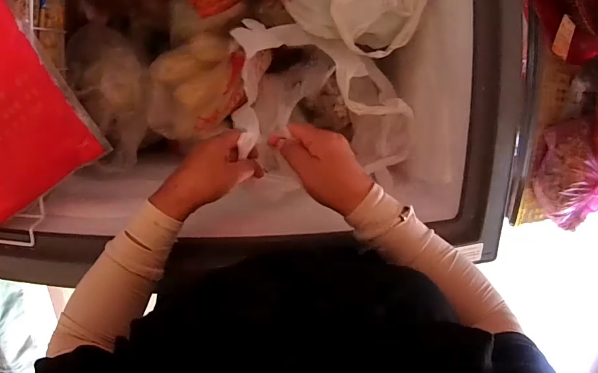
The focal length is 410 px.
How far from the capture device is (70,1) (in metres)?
0.545

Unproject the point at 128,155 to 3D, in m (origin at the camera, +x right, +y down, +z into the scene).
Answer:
(-0.270, -0.043, 0.606)

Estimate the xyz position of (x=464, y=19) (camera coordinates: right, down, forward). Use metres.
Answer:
(0.206, -0.194, 0.435)

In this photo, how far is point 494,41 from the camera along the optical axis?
411 millimetres

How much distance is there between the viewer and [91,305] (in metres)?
0.329

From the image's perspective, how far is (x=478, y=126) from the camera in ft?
1.481

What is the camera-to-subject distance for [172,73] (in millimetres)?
611

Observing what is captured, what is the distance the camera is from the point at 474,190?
48.0 cm

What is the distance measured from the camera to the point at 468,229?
0.496 meters

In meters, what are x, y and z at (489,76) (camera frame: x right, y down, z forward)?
(0.226, -0.119, 0.427)

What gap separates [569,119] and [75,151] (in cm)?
77.6

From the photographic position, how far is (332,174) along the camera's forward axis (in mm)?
369

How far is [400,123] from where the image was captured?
589 mm

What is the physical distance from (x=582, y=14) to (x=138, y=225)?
28.37 inches
